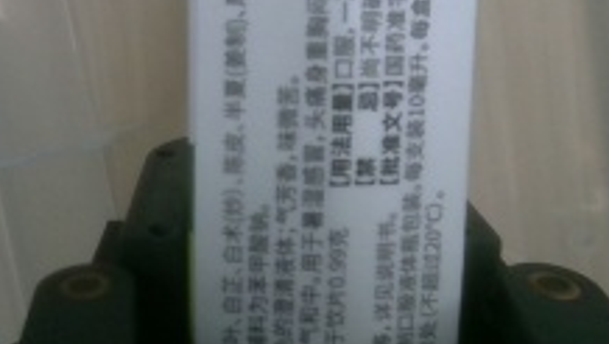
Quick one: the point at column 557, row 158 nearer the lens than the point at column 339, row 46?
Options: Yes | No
No
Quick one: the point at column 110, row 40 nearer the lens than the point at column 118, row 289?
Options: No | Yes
No
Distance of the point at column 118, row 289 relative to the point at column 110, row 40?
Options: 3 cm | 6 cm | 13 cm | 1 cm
13 cm
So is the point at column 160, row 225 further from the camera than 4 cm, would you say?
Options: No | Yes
Yes
